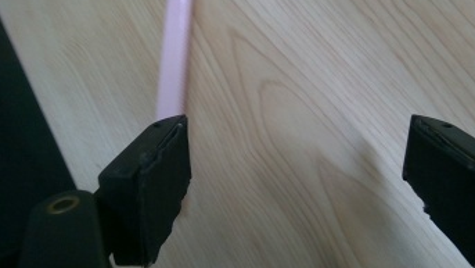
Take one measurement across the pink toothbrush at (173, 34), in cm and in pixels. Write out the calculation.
True span ≈ 1.2 cm
Opposite edges: (164, 34), (189, 35)
Span in the image = √((189 − 164)² + (35 − 34)²) = 25 px
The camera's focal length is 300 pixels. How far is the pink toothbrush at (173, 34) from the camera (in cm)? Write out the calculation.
Distance from the camera = focal length × true span ÷ span in the image = 300 × 1.2 ÷ 25 = 14.4 cm
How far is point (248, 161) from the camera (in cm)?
13.5
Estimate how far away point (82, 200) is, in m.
0.062
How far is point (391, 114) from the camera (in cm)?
13.3
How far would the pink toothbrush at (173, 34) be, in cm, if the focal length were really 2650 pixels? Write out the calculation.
Distance from the camera = focal length × true span ÷ span in the image = 2650 × 1.2 ÷ 25 = 127.2 cm
